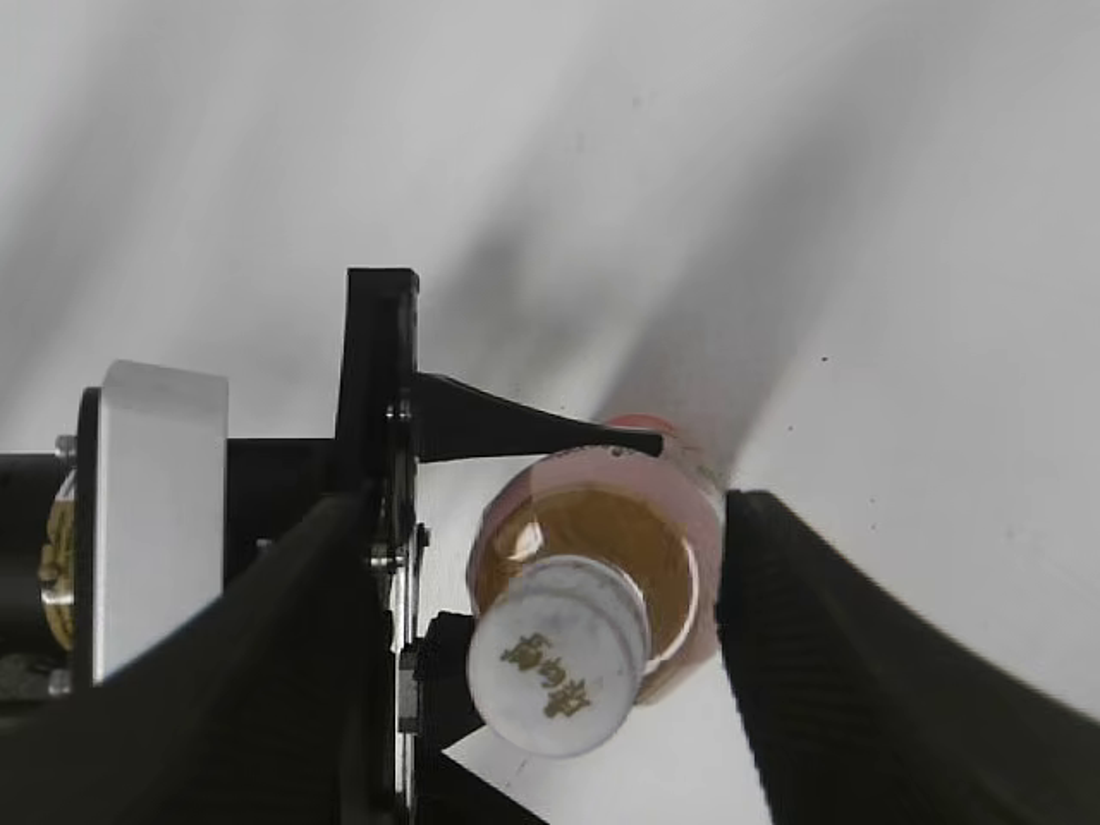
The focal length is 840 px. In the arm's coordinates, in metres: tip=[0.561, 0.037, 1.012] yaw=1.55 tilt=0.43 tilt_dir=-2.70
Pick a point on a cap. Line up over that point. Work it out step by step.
Cap: pixel (561, 671)
Going straight down, the gripper lands at: (609, 469)
Error right in the picture ≈ -0.002 m
Error up in the picture ≈ -0.027 m
Picture right, in the arm's axes = (cos(yaw), sin(yaw)) = (cos(1.55), sin(1.55)) = (0.021, 1.000)
Picture up, in the arm's axes = (-sin(yaw), cos(yaw)) = (-1.000, 0.021)
Move = error right · picture right + error up · picture up = -0.002 · (0.021, 1.000) + (-0.027) · (-1.000, 0.021) = (0.027, -0.003) m
New position = tip + move = (0.561, 0.037) + (0.027, -0.003) = (0.588, 0.034) m
Distance to move = √(0.027² + (-0.003)²) = 0.027 m
Lined up before moving (within 0.02 m)? 0.027 ≥ 0.02, so no
